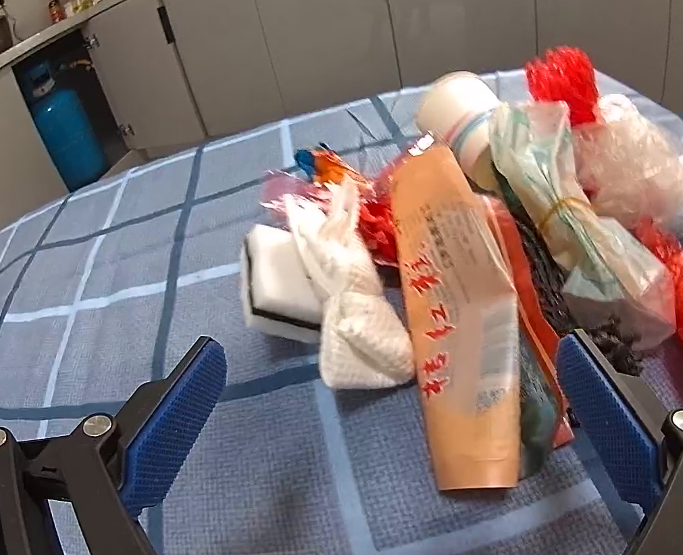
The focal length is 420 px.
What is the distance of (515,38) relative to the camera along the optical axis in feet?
3.186

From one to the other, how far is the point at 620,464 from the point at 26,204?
171.1cm

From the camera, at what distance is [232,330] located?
0.255m

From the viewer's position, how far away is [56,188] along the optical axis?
1342mm

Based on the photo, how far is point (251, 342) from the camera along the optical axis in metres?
0.245

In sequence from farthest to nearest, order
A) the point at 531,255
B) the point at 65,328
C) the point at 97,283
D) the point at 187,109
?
1. the point at 187,109
2. the point at 97,283
3. the point at 65,328
4. the point at 531,255

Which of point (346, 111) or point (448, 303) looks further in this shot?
point (346, 111)

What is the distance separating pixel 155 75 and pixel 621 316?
1718 millimetres

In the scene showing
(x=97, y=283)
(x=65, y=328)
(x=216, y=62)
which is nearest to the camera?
(x=65, y=328)

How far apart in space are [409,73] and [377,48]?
12.8 cm

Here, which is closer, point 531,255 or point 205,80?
point 531,255

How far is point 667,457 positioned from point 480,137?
9.86 inches

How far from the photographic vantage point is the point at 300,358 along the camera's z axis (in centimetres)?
22.9

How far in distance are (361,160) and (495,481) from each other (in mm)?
285

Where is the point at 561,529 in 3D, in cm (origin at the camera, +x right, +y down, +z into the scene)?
(8.5, 10.8, 13.1)

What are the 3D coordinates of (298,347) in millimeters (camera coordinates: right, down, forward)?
(-24, 40, 234)

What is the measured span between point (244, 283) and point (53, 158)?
1744 millimetres

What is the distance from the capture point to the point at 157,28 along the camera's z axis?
48.87 inches

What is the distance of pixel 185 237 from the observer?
0.339 meters

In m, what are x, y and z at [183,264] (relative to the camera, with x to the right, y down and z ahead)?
(-0.125, -0.007, 0.314)

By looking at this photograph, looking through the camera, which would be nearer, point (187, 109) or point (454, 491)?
point (454, 491)

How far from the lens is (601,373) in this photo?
0.085 m

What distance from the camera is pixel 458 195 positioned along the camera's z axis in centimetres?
18.1
